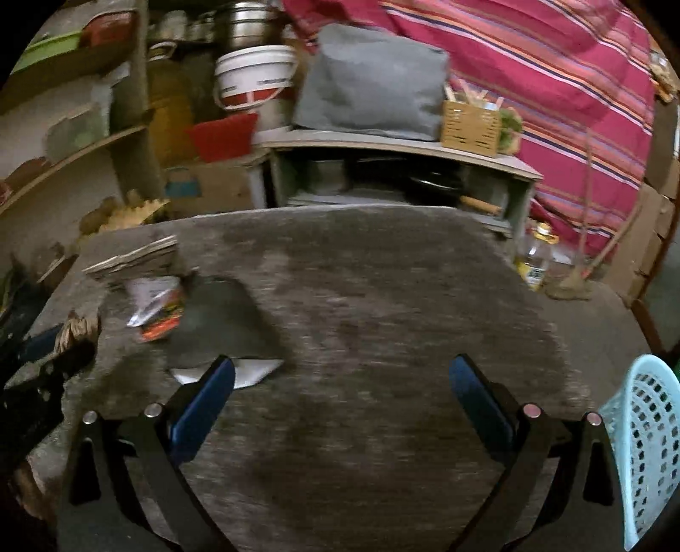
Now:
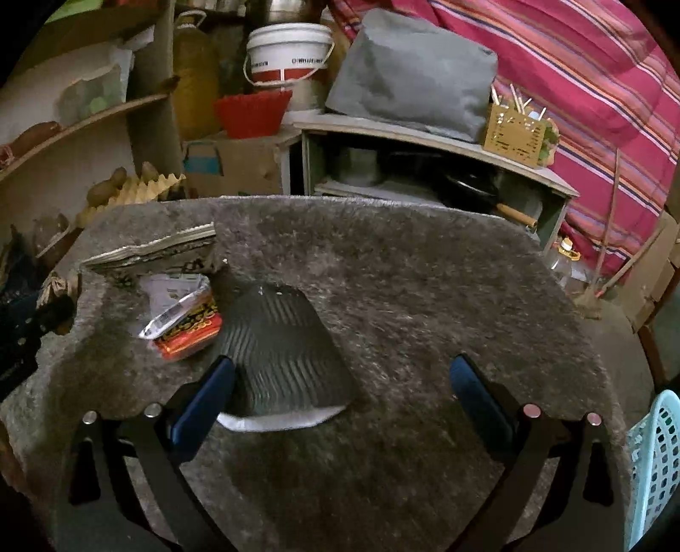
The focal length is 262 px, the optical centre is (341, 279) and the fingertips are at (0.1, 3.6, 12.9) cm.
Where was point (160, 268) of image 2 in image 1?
[140, 273]
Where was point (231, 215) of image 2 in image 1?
[200, 231]
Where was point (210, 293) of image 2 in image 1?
[181, 291]
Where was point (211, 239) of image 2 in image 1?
[174, 247]
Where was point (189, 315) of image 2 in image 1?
[166, 309]
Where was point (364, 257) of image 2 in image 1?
[309, 254]
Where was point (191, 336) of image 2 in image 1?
[167, 324]
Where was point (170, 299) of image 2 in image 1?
[151, 298]
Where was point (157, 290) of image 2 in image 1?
[141, 292]
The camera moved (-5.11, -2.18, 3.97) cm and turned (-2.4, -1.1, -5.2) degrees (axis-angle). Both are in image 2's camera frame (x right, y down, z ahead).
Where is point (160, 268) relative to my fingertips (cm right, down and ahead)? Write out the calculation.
In image 1: (140, 273)
Lens distortion: too large to triangulate
Depth by eye ≈ 13.8 cm
Right of the camera ≈ -11.5 cm
Down from the camera ≈ -0.7 cm
Offset = (right, down, depth) - fingertips = (-11.5, -0.7, 13.8) - (0.1, 3.6, 12.9) = (-11.6, -4.3, 0.9) cm
Would closing now pinch that exact spot? no
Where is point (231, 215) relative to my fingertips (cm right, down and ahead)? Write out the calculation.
In image 1: (200, 231)
Lens distortion: too large to triangulate
Depth by eye ≈ 29.1 cm
Right of the camera ≈ -13.3 cm
Down from the camera ≈ -7.8 cm
Offset = (right, down, depth) - fingertips = (-13.3, -7.8, 29.1) - (0.1, 3.6, 12.9) = (-13.4, -11.4, 16.2) cm
Would closing now pinch that exact spot? no
